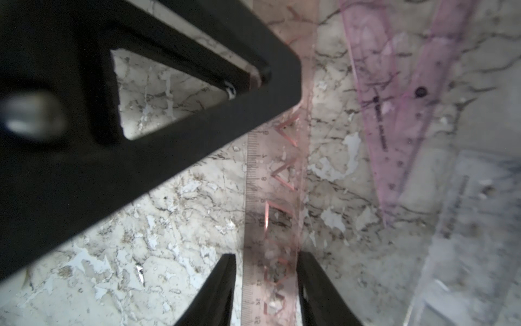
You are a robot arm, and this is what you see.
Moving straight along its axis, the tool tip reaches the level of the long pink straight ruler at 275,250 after 0.7 centimetres.
